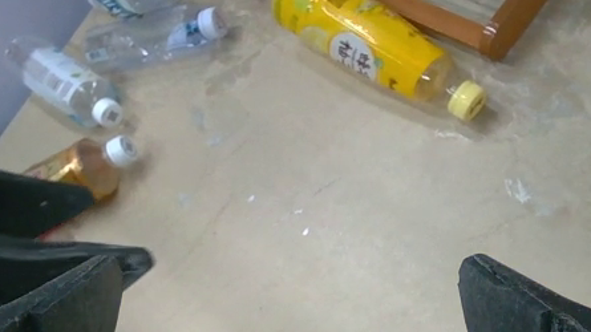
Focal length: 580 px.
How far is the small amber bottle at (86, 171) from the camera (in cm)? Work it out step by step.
Physical span ≈ 6.7 cm
Edges: (72, 145), (102, 201)
Apparent span = √((102 - 72)² + (201 - 145)²) = 64 px
Distance from the camera = focal length × physical span / apparent span = 580 × 6.7 / 64 = 60.7 cm
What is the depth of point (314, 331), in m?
0.48
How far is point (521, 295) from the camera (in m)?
0.11
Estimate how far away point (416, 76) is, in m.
0.47
